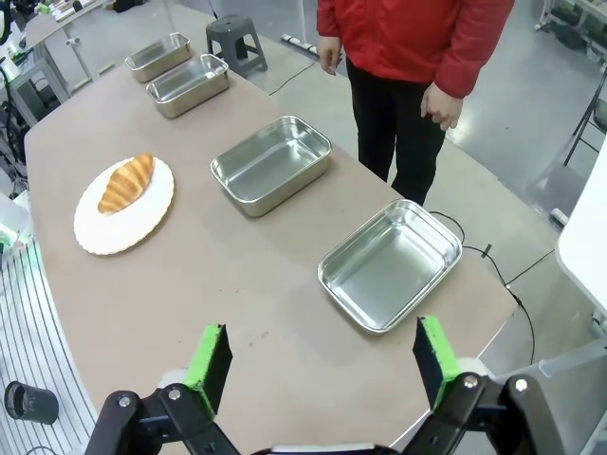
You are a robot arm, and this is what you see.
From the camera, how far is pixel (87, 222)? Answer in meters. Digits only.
0.6
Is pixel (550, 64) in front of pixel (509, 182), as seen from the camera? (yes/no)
no
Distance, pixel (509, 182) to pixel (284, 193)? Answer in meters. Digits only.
1.6
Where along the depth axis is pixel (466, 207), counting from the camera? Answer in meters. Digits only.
1.6
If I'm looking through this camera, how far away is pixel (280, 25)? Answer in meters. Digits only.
2.7
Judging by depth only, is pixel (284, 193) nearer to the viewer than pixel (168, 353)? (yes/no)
no
